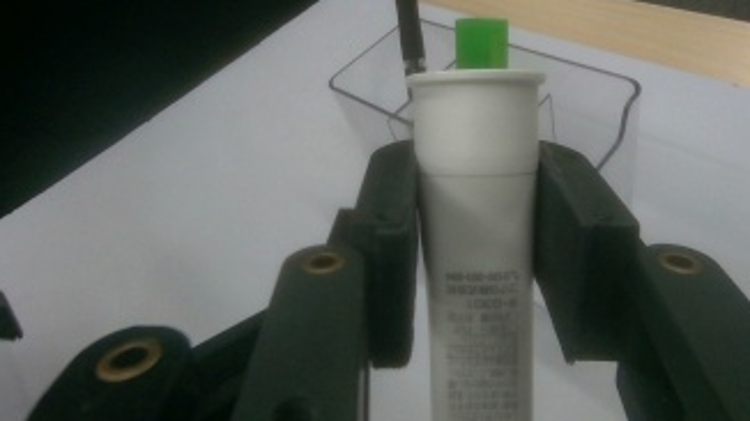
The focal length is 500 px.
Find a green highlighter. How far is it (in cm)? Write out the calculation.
Pixel: (479, 42)
Edges: (456, 42), (507, 42)
Size in pixels = 507 - 456 = 51 px
True size ≈ 2.3 cm
Depth = focal length × true size / size in pixels = 500 × 2.3 / 51 = 22.5 cm
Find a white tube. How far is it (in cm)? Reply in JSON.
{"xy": [475, 217], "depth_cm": 7.6}
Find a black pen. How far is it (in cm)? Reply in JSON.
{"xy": [406, 10], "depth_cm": 24.9}
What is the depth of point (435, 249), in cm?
7.9
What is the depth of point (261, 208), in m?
0.34
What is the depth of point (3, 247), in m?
0.37
